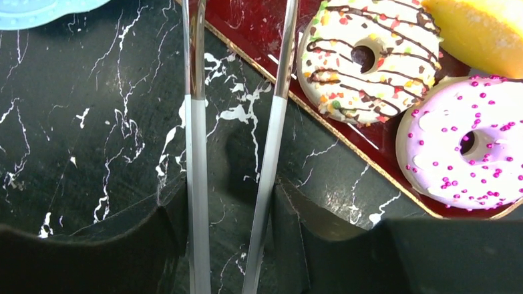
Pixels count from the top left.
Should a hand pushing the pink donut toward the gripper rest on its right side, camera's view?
yes
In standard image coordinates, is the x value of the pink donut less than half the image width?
no
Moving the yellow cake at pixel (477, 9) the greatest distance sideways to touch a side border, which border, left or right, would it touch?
left
